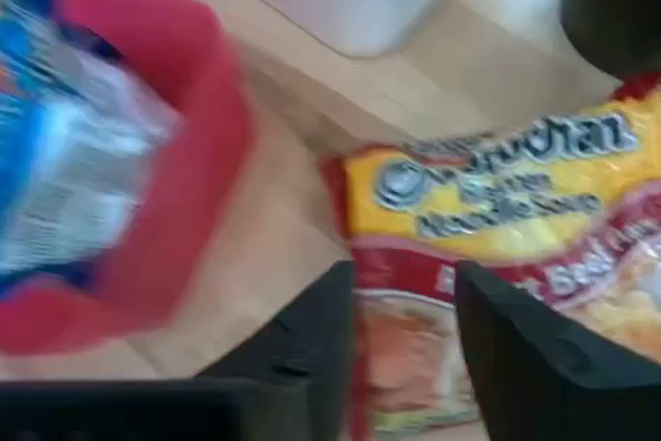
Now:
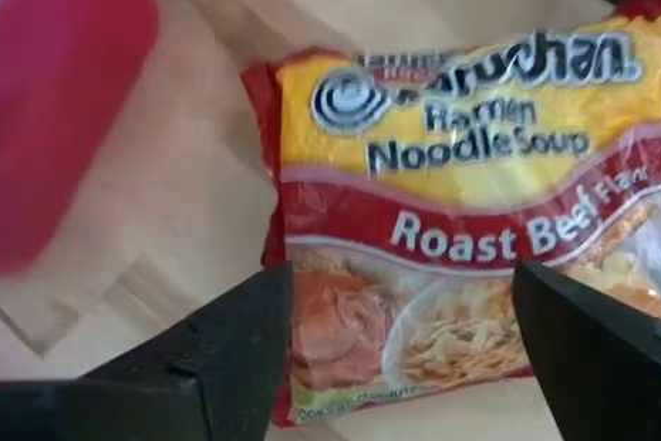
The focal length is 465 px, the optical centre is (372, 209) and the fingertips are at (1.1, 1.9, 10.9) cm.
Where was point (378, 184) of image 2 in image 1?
[428, 246]
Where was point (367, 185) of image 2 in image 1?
[419, 248]
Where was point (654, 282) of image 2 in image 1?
out of view
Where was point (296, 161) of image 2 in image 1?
[363, 232]
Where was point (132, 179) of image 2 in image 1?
[241, 253]
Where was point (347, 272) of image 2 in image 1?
[408, 316]
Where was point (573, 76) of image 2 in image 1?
[579, 150]
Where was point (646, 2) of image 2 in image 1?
[635, 85]
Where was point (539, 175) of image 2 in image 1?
[557, 231]
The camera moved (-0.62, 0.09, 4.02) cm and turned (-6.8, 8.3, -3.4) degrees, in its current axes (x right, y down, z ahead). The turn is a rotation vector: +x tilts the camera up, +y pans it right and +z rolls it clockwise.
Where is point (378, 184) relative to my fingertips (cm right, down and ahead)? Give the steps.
Same point in image 1: (428, 246)
Lens distortion: small
Without the rotation = (428, 246) rotated by (6.8, -8.3, 3.4) degrees = (360, 192)
Shift in x = 360 − 378 = -18 px
Pixels from centre = 360 − 372 = -12 px
Depth = (focal length × move right − pixels from centre × move ahead) / shift = (465 × (-0.62) − (-12) × 4.02) / (-18) = (-288.3 − (-48.24)) / (-18) = -240.06 / (-18) = 13.3 cm
Right of the camera = (x − centre x) × depth / focal length = (378 − 372) × 13.3 / 465 = 0.2 cm
Down from the camera = (y − centre y) × depth / focal length = (184 − 209) × 13.3 / 465 = -0.7 cm
Offset = (right, down, depth) − fingertips = (0.2, -0.7, 13.3) − (1.1, 1.9, 10.9) = (-0.9, -2.6, 2.4) cm
Between the fingers? no
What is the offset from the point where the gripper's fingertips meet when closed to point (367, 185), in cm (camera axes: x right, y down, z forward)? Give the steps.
Same point in image 1: (419, 248)
Lens distortion: small
Without the rotation = (419, 248) rotated by (6.8, -8.3, 3.4) degrees = (351, 193)
Shift in x = 351 − 367 = -16 px
Pixels from centre = 351 − 372 = -21 px
Depth = (focal length × move right − pixels from centre × move ahead) / shift = (465 × (-0.62) − (-21) × 4.02) / (-16) = (-288.3 − (-84.42)) / (-16) = -203.88 / (-16) = 12.7 cm
Right of the camera = (x − centre x) × depth / focal length = (367 − 372) × 12.7 / 465 = -0.1 cm
Down from the camera = (y − centre y) × depth / focal length = (185 − 209) × 12.7 / 465 = -0.7 cm
Offset = (right, down, depth) − fingertips = (-0.1, -0.7, 12.7) − (1.1, 1.9, 10.9) = (-1.2, -2.6, 1.8) cm
Between the fingers? no
